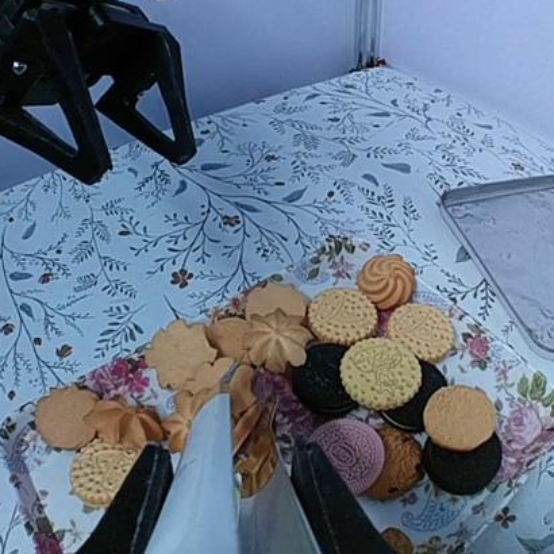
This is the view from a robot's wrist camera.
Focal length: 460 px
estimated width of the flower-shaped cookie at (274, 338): 0.034 meters
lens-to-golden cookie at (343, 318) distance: 0.288 meters
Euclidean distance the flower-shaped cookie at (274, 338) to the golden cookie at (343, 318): 0.054 meters
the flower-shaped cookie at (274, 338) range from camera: 0.264 meters
